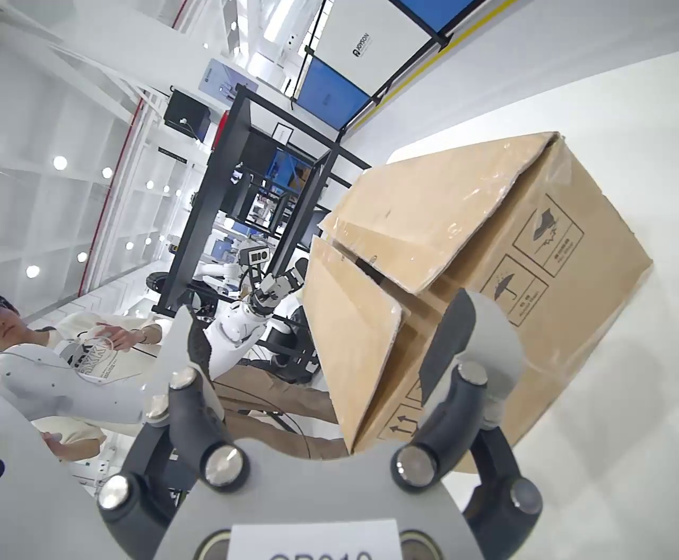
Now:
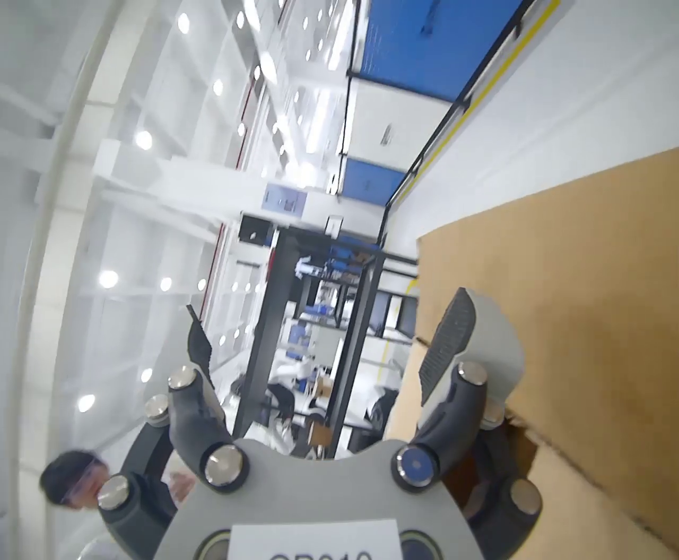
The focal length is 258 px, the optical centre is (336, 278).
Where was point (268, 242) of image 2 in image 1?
[201, 135]
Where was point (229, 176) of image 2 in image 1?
[164, 34]
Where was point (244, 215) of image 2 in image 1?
[175, 91]
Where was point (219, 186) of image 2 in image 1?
[148, 47]
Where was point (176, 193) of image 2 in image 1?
[91, 42]
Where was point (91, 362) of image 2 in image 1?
out of view
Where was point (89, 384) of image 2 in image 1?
out of view
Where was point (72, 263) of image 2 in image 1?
out of view
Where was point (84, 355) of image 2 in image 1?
out of view
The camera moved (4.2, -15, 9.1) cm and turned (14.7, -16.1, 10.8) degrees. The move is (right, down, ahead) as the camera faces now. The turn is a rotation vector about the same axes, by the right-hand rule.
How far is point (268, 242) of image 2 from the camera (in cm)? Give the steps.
In image 1: (201, 135)
Lens distortion: too large to triangulate
Depth by eye ≈ 347.2 cm
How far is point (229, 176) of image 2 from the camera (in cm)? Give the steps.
In image 1: (164, 34)
Lens distortion: too large to triangulate
Depth by eye ≈ 342.1 cm
